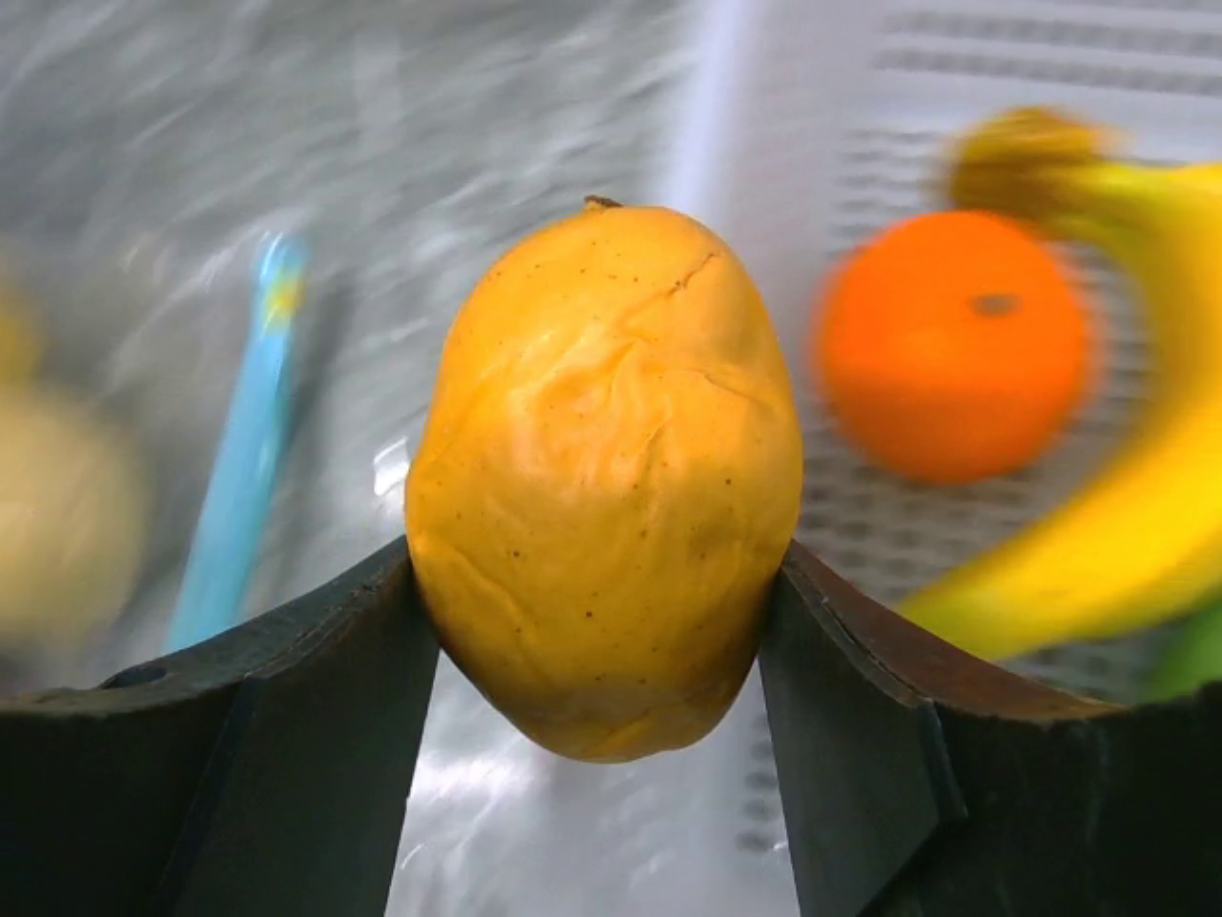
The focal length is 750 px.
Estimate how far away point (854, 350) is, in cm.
20.7
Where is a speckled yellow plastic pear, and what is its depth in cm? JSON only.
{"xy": [604, 482], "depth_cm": 10.6}
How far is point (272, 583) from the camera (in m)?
0.281
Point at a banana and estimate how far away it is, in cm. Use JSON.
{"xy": [1121, 558], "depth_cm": 17.9}
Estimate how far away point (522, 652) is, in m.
0.115
